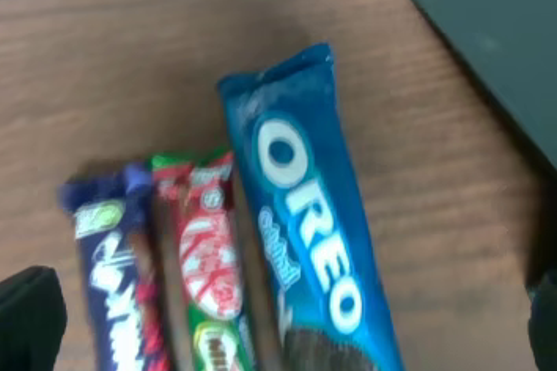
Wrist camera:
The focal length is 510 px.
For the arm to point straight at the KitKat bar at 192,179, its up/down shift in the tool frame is 5.2 cm down.
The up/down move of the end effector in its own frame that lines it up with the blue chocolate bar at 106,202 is 5.5 cm down.
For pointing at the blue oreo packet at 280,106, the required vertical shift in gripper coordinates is down.
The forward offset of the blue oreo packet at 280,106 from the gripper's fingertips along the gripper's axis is 12.9 cm.
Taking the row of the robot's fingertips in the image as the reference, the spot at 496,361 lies below it.
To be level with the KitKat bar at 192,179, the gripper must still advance 11.8 cm.
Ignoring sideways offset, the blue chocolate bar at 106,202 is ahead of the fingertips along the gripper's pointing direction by 10.6 cm.
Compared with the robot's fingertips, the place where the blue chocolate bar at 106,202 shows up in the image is higher.
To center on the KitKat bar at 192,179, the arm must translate left.
